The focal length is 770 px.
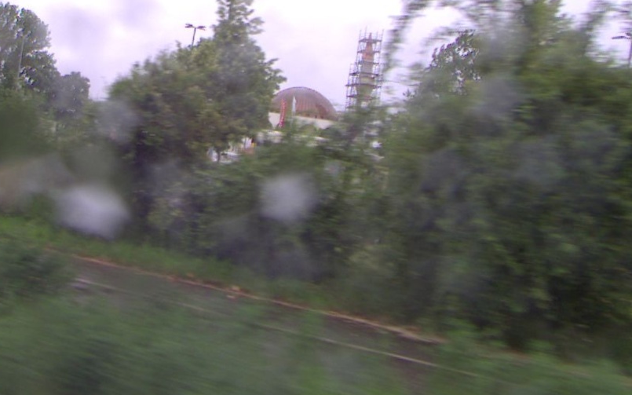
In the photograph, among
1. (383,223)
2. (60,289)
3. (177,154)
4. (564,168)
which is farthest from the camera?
(177,154)

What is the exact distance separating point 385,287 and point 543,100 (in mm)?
2902

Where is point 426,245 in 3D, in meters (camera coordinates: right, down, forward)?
(1.24, 0.53, 9.38)

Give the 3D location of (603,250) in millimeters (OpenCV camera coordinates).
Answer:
(2730, 483, 8160)

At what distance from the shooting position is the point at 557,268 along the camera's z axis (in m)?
8.09

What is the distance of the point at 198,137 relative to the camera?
1279cm

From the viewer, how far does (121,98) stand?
39.3ft

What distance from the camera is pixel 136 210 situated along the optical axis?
12872 mm

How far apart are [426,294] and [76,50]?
7.08 m

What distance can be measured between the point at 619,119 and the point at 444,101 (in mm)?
1903

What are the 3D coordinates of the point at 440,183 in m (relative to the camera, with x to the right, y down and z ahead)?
(1.39, -0.17, 9.39)

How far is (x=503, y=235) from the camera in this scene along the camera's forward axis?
8.29 meters

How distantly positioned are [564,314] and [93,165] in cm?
724

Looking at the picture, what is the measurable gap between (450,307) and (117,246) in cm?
575

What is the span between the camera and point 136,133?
11860mm

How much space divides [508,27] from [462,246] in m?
2.91

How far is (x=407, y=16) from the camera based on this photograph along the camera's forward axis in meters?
8.14

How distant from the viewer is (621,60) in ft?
30.1

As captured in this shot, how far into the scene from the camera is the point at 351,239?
35.7 feet

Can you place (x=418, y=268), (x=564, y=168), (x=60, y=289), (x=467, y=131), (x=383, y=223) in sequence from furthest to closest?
(x=383, y=223) → (x=418, y=268) → (x=467, y=131) → (x=564, y=168) → (x=60, y=289)

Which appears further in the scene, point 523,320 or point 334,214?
point 334,214

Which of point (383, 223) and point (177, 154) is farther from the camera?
point (177, 154)
